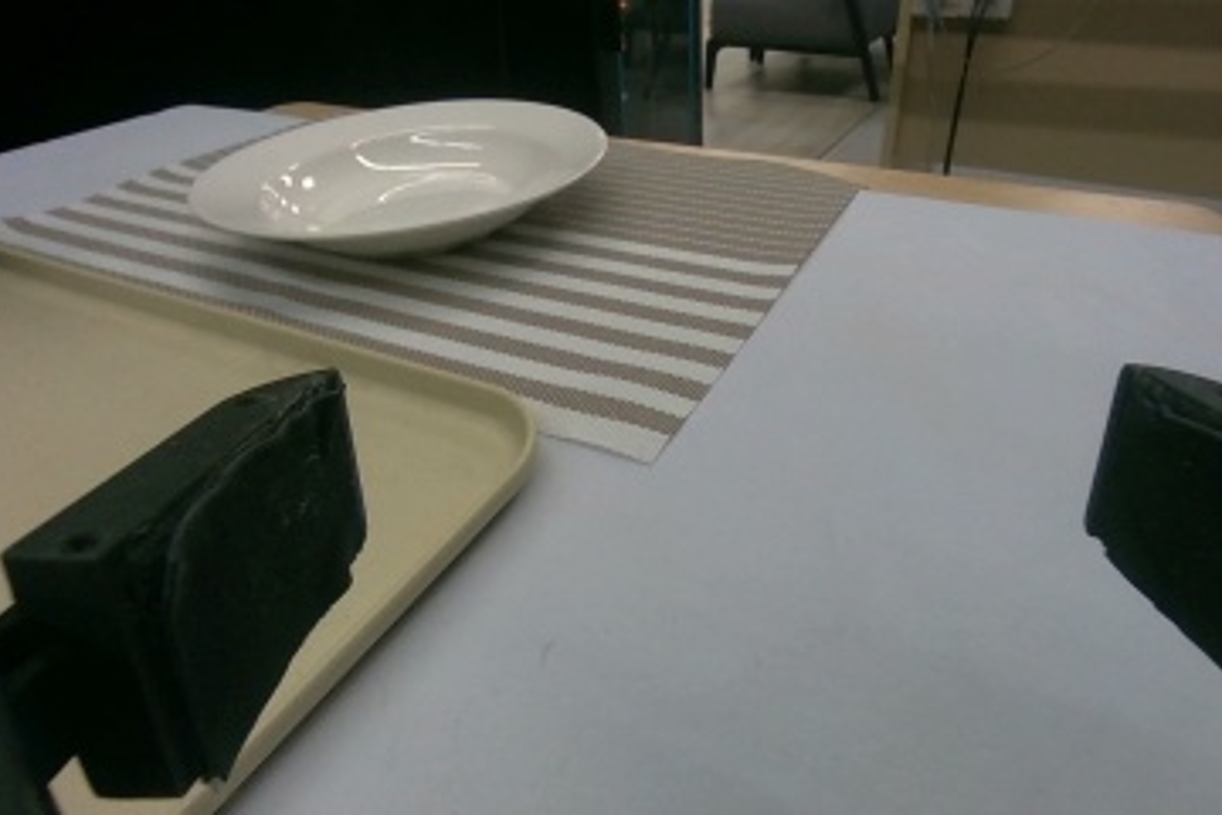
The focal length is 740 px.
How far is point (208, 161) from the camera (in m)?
0.51
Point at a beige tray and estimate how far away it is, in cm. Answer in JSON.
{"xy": [93, 358], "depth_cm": 30.1}
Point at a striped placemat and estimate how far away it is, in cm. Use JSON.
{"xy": [595, 310], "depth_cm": 32.3}
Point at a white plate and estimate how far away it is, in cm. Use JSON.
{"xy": [395, 178], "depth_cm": 44.3}
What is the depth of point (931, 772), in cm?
15.5
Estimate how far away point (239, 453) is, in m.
0.07
